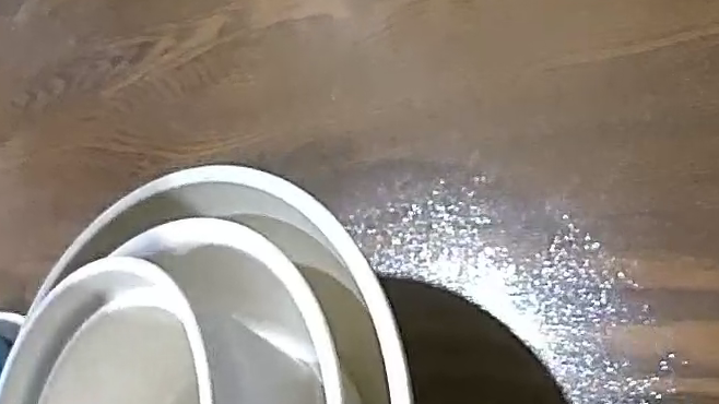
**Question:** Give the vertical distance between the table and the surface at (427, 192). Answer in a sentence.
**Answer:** Its height is 0.0 inches.

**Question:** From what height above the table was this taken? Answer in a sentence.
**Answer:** It's 6.5 inches up.

